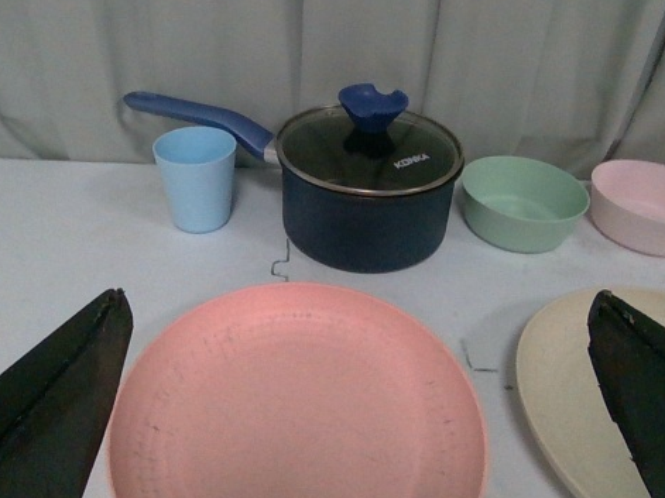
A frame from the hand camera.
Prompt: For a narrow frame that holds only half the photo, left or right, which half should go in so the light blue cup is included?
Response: Left

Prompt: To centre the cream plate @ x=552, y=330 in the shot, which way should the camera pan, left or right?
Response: Right

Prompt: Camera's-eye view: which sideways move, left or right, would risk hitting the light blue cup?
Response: Left

